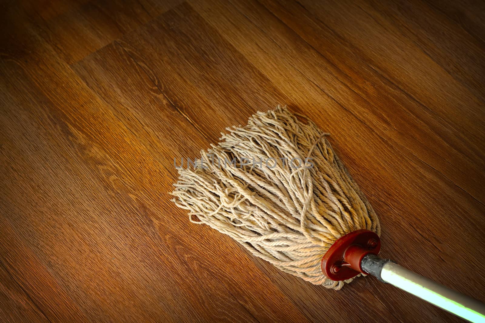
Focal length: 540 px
* **the mop head depth estimate (mm):** 718
* **the spot at pixel (85, 96) depth estimate (mm):** 871
* **distance between the spot at pixel (152, 58) and the mop head seen at (276, 193) (mm):** 337
* **depth to the spot at pixel (46, 31) (mm):** 923
* **direct distance the spot at pixel (46, 31)–the spot at pixel (142, 44) (mm):** 170
* **depth at the spot at pixel (142, 44) (mm):** 906
* **distance camera to the spot at pixel (152, 58) (mm):** 893
